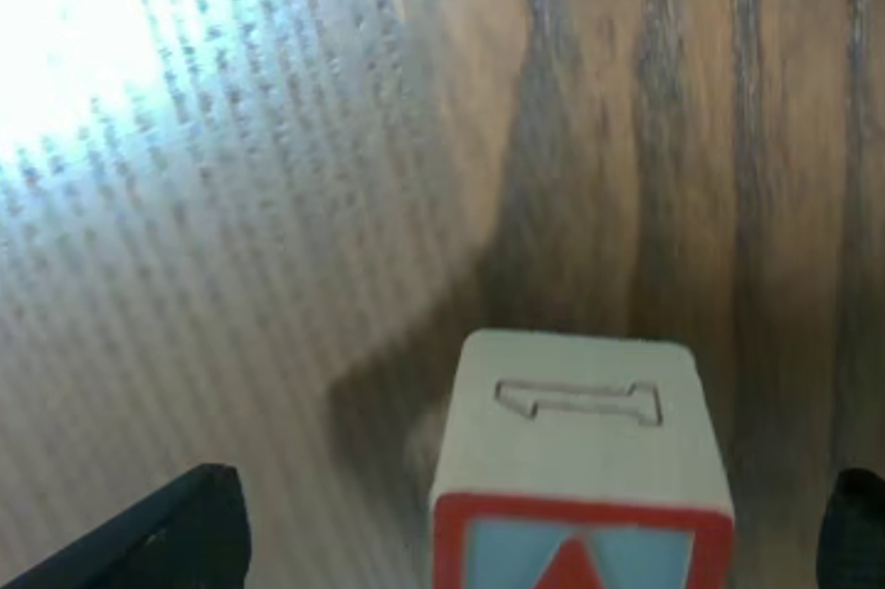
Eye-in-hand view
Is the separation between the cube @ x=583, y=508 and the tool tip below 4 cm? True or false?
True.
